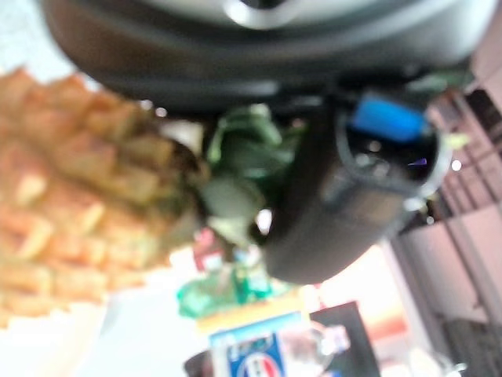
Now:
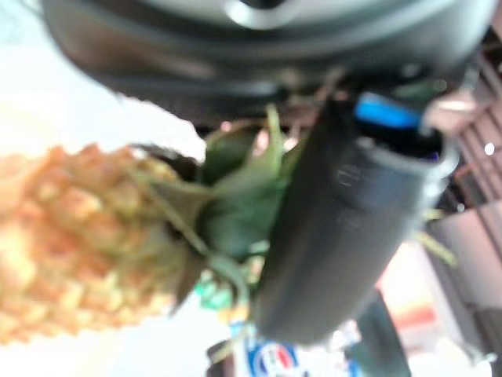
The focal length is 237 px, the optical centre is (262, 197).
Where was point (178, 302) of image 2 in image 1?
moved
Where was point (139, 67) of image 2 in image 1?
on the gripper
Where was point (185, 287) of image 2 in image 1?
moved
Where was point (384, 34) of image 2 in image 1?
on the gripper
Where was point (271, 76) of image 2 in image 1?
moved
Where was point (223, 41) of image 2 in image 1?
on the gripper
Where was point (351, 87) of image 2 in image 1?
on the gripper
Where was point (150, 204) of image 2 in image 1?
moved
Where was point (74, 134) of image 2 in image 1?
hidden
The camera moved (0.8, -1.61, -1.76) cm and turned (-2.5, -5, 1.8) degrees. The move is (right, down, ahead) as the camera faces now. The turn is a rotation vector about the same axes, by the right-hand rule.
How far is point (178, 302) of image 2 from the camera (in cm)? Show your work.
In image 1: it moved, so can't triangulate
Estimated depth: about 9.7 cm
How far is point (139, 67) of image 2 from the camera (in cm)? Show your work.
In image 1: it moves with the camera, so can't triangulate
Estimated depth: about 4.7 cm
